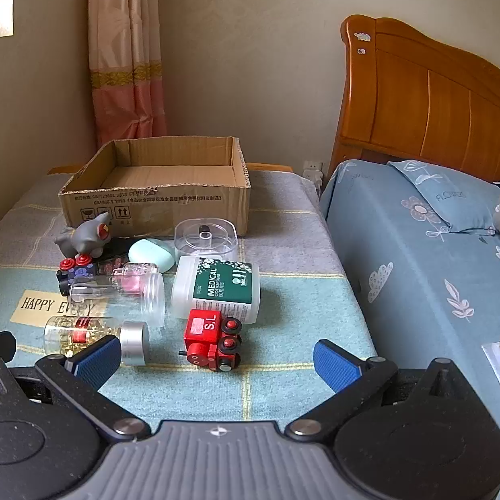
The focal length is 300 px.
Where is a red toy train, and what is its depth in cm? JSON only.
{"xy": [211, 338], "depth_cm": 25.3}
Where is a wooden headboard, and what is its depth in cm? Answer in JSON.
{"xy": [417, 98], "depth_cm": 83.6}
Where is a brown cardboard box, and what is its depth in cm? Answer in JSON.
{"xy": [211, 189], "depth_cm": 35.5}
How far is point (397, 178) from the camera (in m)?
0.907
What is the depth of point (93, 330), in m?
0.231
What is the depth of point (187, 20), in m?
0.853
